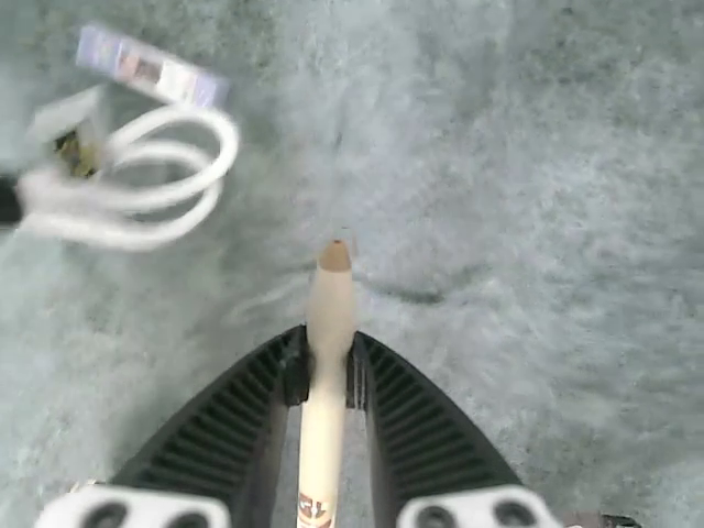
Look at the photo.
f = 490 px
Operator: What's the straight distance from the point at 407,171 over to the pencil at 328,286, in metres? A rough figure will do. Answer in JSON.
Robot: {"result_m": 0.12}
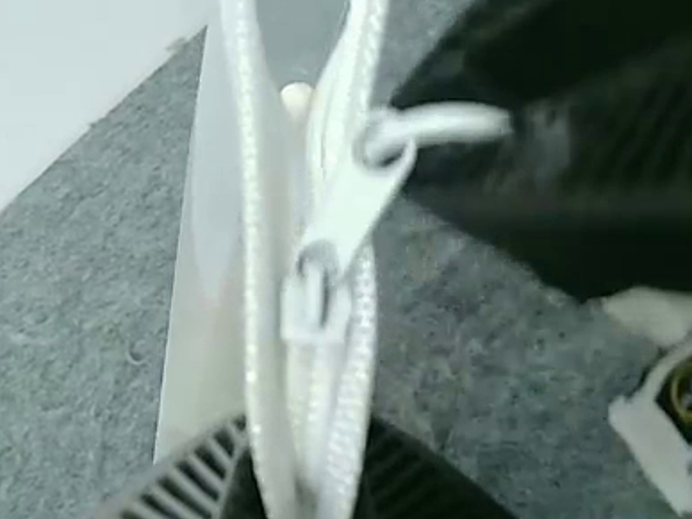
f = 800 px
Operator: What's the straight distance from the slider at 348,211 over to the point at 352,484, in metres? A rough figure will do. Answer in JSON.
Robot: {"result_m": 0.04}
